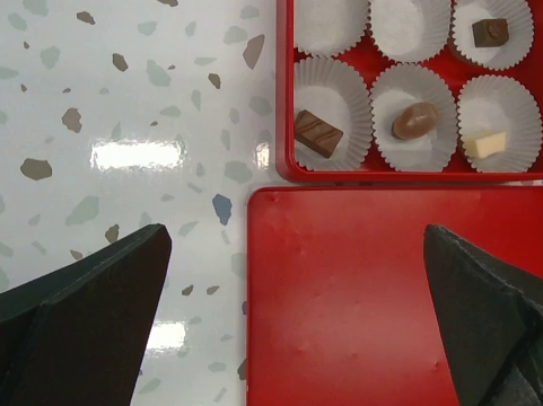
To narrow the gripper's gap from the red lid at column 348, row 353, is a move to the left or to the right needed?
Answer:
Right.
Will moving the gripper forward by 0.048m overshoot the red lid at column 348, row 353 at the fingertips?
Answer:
Yes.
